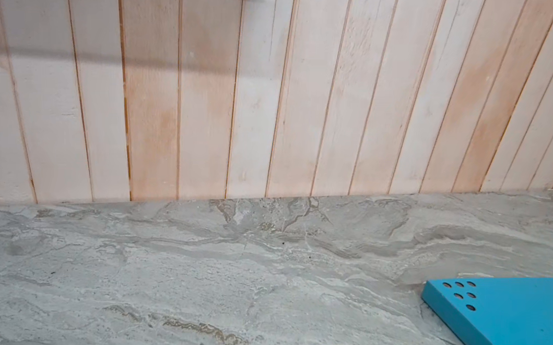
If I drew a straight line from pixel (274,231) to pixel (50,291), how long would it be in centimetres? 24.8 cm.
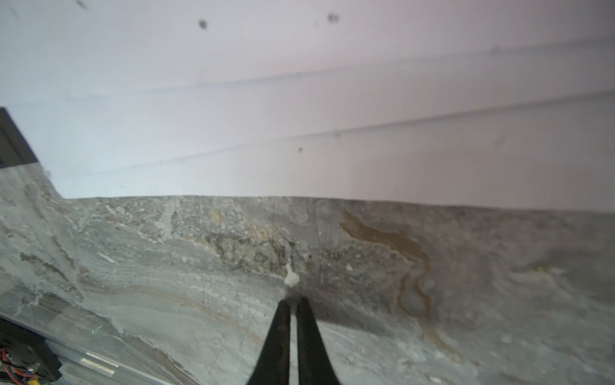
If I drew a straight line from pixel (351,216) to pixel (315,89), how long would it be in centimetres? 3.9 cm.
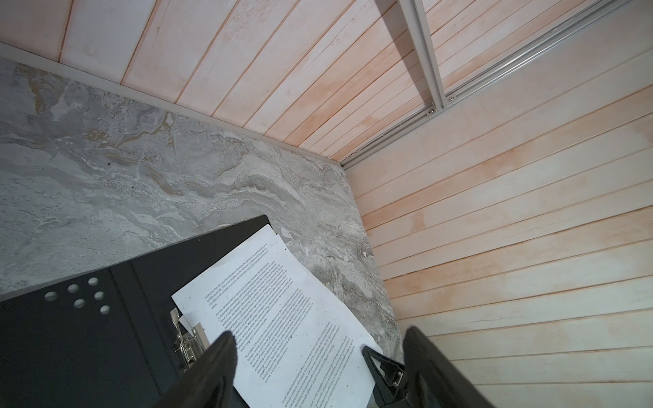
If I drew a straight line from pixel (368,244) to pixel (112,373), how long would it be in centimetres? 69.5 cm.
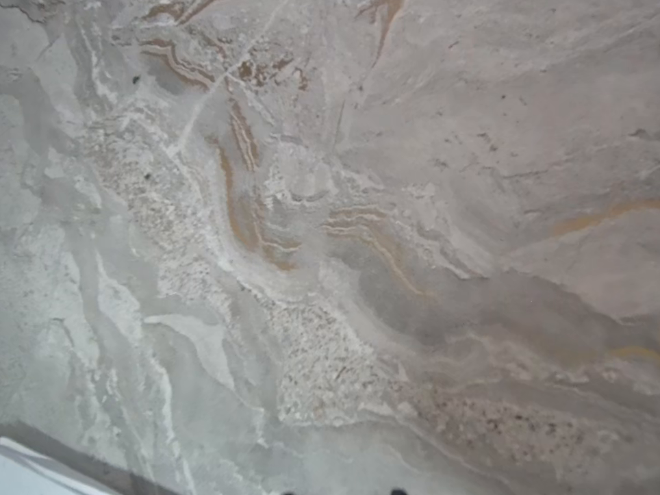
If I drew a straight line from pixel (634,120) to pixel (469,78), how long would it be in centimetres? 4.5 cm.
